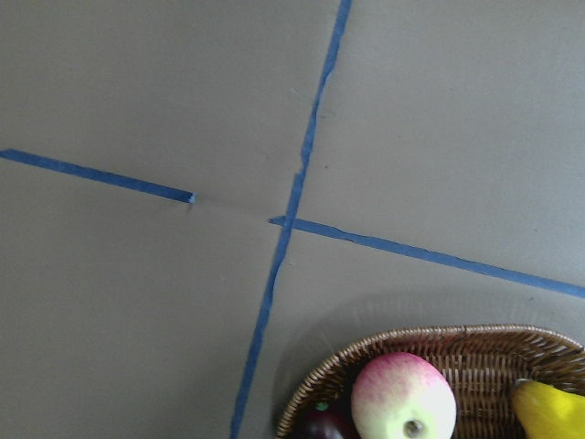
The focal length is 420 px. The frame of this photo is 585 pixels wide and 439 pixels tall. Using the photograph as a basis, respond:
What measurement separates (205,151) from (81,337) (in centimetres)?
20.2

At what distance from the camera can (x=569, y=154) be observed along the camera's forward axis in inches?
14.12

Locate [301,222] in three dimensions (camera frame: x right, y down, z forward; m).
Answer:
(0.007, 0.004, 0.369)

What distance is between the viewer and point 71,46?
353 mm

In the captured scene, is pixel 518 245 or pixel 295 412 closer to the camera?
pixel 295 412

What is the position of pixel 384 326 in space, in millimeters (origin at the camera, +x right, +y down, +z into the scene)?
(82, 97, 381)

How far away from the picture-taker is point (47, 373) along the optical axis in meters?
0.385

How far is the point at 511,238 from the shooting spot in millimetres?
369

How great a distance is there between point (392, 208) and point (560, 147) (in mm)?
151

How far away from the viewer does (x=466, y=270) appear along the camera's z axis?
0.373 metres

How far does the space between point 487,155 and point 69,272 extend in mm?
378

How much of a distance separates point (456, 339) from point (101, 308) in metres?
0.305

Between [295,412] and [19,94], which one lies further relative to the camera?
[19,94]

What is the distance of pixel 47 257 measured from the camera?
0.373 metres

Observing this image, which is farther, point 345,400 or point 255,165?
point 255,165

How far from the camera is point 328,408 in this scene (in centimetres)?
33.1

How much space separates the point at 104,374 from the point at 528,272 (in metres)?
0.392

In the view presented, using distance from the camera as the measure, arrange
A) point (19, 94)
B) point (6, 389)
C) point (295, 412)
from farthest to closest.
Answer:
1. point (6, 389)
2. point (19, 94)
3. point (295, 412)

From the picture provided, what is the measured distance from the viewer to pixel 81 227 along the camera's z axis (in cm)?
37.0

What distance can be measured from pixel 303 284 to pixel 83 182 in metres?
0.210

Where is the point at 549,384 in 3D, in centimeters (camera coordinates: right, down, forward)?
(21.1, 13.7, 34.6)

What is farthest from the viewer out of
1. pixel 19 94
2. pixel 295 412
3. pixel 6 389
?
pixel 6 389

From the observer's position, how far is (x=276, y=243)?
1.217 ft
